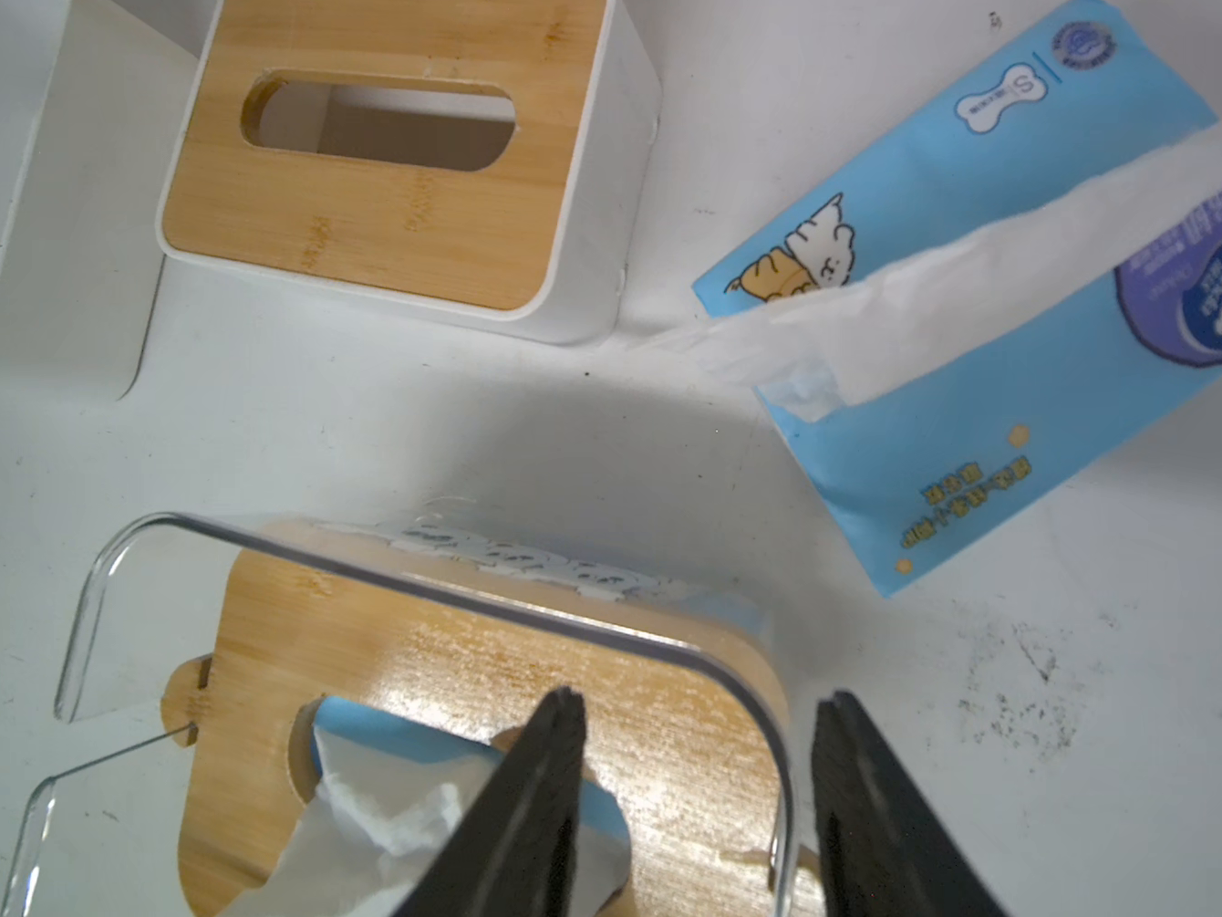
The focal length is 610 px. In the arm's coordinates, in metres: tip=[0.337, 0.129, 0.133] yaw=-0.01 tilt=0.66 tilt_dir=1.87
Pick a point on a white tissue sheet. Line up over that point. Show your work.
White tissue sheet: pixel (386, 809)
Going straight down, the gripper lands at: (772, 590)
Gap right in the image ~ -0.084 m
Gap up in the image ~ -0.038 m
Image right, in the arm's axes = (cos(yaw), sin(yaw)) = (cos(-0.01), sin(-0.01)) = (1.000, -0.010)
Image up, in the arm's axes = (-sin(yaw), cos(yaw)) = (0.010, 1.000)
Move = gap right * image right + gap up * image up = -0.084 * (1.000, -0.010) + (-0.038) * (0.010, 1.000) = (-0.084, -0.037) m
Goal = tip + move = (0.337, 0.129) + (-0.084, -0.037) = (0.253, 0.092) m
Distance to move = sqrt((-0.084)**2 + (-0.037)**2) = 0.092 m
Already lined up (within 0.02 m)? 0.092 >= 0.02, so no
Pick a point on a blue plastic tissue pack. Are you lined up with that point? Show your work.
Blue plastic tissue pack: pixel (927, 463)
Going straight down, the gripper lands at: (772, 590)
Gap right in the image ~ 0.047 m
Gap up in the image ~ 0.039 m
Image right, in the arm's axes = (cos(yaw), sin(yaw)) = (cos(-0.01), sin(-0.01)) = (1.000, -0.010)
Image up, in the arm's axes = (-sin(yaw), cos(yaw)) = (0.010, 1.000)
Move = gap right * image right + gap up * image up = 0.047 * (1.000, -0.010) + 0.039 * (0.010, 1.000) = (0.047, 0.039) m
Goal = tip + move = (0.337, 0.129) + (0.047, 0.039) = (0.384, 0.168) m
Distance to move = sqrt(0.047**2 + 0.039**2) = 0.061 m
Lined up (within 0.02 m)? 0.061 >= 0.02, so no
